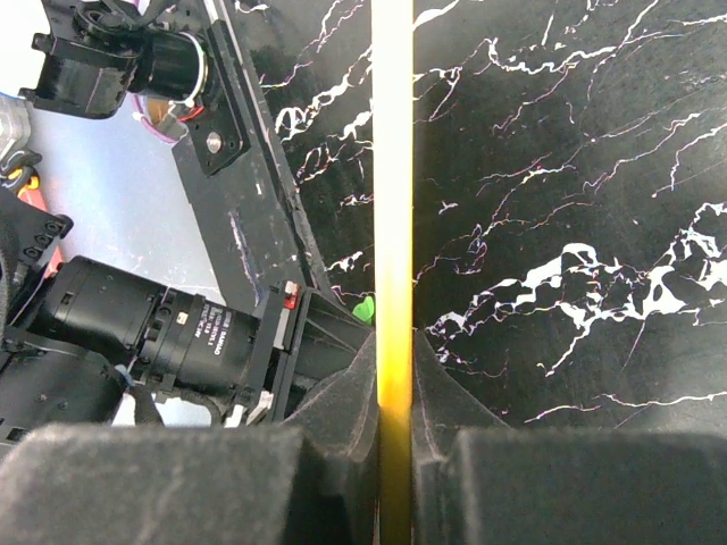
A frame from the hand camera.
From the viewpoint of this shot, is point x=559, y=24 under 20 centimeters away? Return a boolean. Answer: false
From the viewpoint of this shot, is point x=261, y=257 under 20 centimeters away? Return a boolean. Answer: false
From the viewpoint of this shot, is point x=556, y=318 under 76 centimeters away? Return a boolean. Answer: true
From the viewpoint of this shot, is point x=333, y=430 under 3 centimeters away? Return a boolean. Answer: false
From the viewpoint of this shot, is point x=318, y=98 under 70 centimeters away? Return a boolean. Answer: true
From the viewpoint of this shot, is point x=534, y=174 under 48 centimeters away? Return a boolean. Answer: true
